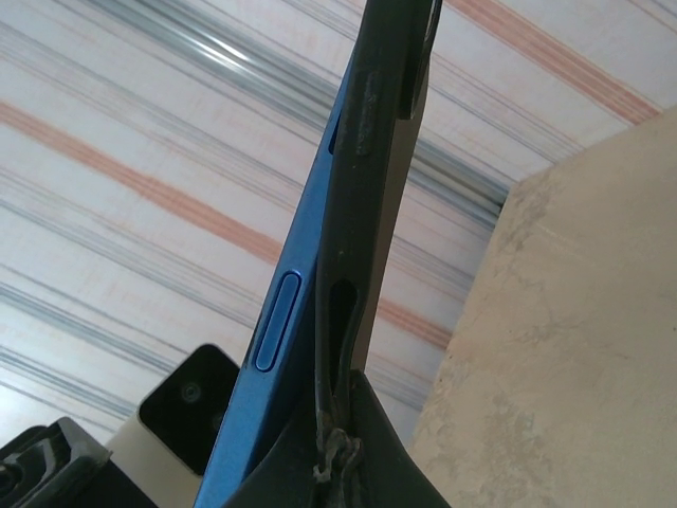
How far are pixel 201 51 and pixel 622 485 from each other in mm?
740

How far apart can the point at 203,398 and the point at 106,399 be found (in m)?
0.517

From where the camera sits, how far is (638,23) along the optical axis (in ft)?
1.213

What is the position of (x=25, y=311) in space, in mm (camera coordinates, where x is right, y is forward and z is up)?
(-436, 581, -85)

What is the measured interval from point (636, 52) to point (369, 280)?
1.532 ft

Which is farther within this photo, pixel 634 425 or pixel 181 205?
pixel 181 205

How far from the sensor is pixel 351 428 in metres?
0.071

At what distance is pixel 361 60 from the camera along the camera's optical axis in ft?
0.261

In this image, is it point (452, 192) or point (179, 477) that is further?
point (452, 192)

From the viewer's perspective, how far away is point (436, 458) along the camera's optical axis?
20.10 inches

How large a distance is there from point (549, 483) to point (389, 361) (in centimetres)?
33.9

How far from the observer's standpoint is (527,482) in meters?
0.365

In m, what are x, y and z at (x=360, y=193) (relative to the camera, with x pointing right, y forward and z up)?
(0.004, 0.074, 0.010)

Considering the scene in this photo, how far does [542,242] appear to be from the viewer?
0.527 meters

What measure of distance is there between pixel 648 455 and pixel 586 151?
1.248ft

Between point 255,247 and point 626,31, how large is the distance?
20.37 inches

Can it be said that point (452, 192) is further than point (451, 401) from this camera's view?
Yes

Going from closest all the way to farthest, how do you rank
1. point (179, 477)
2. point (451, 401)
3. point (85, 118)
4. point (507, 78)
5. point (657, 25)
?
1. point (179, 477)
2. point (657, 25)
3. point (507, 78)
4. point (451, 401)
5. point (85, 118)

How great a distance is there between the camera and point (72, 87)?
0.634 m

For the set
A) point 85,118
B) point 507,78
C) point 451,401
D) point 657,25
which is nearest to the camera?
point 657,25

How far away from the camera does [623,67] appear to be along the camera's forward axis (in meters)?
0.412

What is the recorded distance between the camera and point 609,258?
0.405 meters

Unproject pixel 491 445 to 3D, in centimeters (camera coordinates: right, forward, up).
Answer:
(16.2, 43.2, -20.2)
